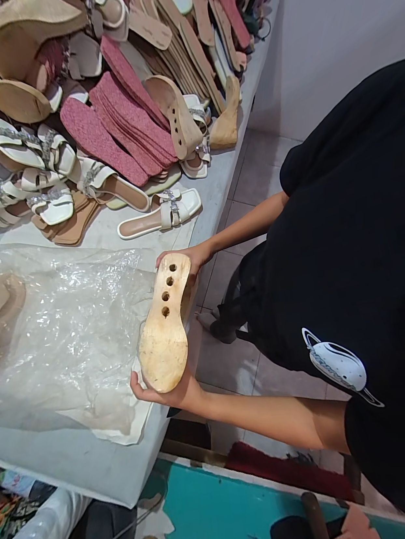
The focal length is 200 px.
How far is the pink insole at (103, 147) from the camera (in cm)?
53.6
